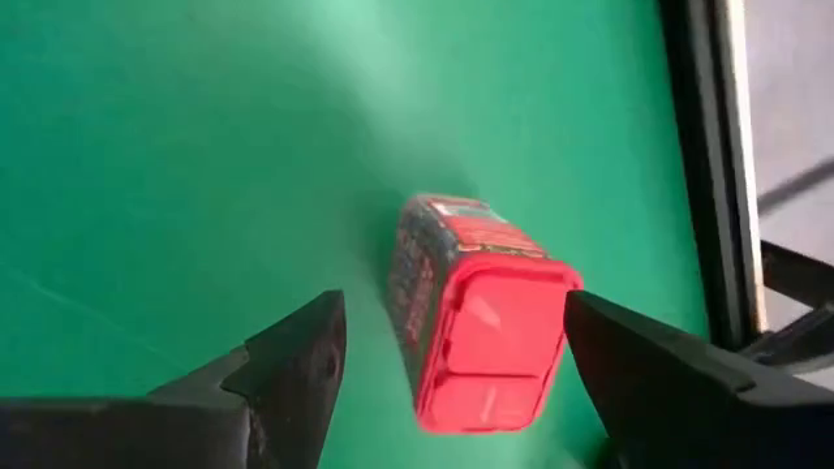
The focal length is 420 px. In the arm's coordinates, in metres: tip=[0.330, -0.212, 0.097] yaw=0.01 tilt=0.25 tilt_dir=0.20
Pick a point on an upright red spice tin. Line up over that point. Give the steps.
Upright red spice tin: at (476, 309)
Where the gripper would land: (440, 276)
Offset right in the picture ≈ 0.008 m
Offset up in the picture ≈ -0.007 m
Picture right, in the arm's axes = (cos(yaw), sin(yaw)) = (cos(0.01), sin(0.01)) = (1.000, 0.010)
Picture up, in the arm's axes = (-sin(yaw), cos(yaw)) = (-0.010, 1.000)
Move = offset right × picture right + offset up × picture up = 0.008 × (1.000, 0.010) + (-0.007) × (-0.010, 1.000) = (0.008, -0.007) m
Target = tip + move = (0.330, -0.212) + (0.008, -0.007) = (0.338, -0.219) m
Length of the move = √(0.008² + (-0.007)²) = 0.011 m
Lined up already (within 0.02 m)? 0.011 < 0.02, so yes
